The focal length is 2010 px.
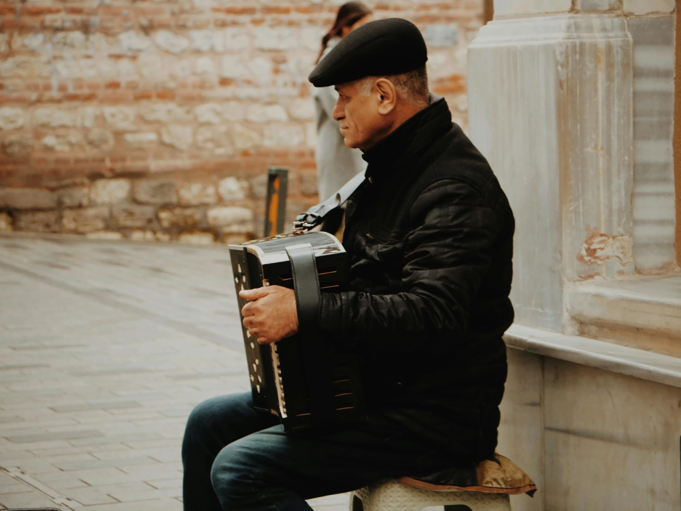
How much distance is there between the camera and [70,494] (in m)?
7.81

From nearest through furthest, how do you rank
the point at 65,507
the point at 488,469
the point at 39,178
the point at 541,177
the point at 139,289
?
1. the point at 488,469
2. the point at 541,177
3. the point at 65,507
4. the point at 139,289
5. the point at 39,178

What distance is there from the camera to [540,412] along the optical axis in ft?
20.6

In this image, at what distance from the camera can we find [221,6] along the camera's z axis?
2135 cm

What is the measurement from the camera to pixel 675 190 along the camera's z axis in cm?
628

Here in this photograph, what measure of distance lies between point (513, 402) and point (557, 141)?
35.9 inches

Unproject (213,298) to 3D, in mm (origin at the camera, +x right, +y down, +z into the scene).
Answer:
(-1007, 339, 16000)

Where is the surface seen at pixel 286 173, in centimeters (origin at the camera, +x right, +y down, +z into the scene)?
(-34, -51, 1248)

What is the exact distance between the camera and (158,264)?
19.1 meters

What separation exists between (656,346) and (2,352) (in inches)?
283

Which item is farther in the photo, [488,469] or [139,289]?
[139,289]

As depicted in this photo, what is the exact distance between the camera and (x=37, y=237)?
2149 centimetres

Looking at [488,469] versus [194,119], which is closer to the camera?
[488,469]

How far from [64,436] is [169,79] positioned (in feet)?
41.1

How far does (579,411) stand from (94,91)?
1579 centimetres

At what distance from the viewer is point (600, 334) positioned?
19.9 ft

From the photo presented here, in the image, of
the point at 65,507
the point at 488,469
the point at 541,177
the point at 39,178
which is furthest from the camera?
the point at 39,178

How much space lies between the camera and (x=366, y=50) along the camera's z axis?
5156 mm

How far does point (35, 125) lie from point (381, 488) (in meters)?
16.4

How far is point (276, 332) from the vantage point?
15.8 ft

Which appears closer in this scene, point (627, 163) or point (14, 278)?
point (627, 163)

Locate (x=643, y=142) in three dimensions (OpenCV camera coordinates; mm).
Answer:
(937, -351, 6236)

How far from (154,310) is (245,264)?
983cm
